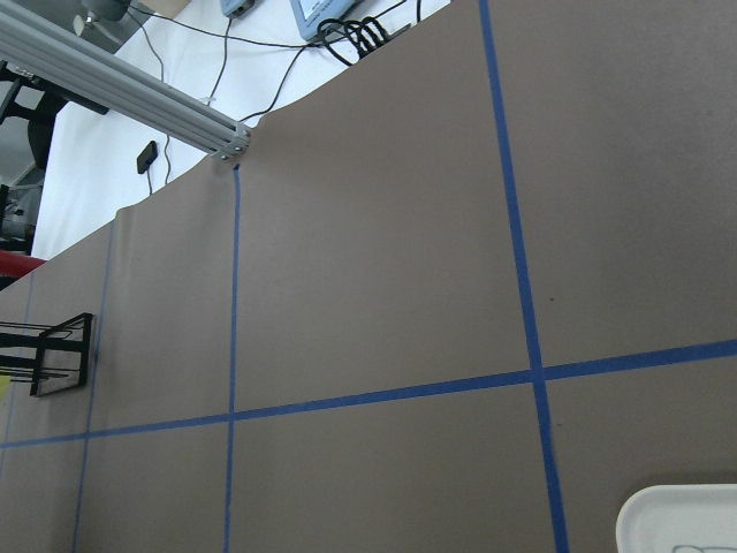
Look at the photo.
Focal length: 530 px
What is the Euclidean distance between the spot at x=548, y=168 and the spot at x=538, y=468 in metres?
About 0.243 meters.
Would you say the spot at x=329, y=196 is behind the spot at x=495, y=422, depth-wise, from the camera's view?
Yep.
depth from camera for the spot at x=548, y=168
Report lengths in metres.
About 0.451 meters.
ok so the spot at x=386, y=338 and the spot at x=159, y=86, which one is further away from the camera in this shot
The spot at x=159, y=86.
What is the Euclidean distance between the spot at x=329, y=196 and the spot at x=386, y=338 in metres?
About 0.196 meters.
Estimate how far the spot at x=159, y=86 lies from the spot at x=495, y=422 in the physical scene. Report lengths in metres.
About 0.557 meters.
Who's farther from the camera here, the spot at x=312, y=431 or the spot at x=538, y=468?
The spot at x=312, y=431.
